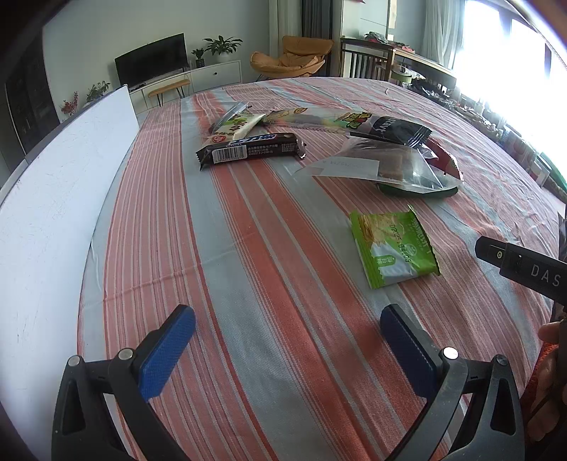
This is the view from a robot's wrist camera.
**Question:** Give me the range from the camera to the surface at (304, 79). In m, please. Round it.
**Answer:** That's 0.46 metres.

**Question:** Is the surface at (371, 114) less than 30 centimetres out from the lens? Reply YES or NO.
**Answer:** YES

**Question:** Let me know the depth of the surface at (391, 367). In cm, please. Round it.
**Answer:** I'd say 9 centimetres.

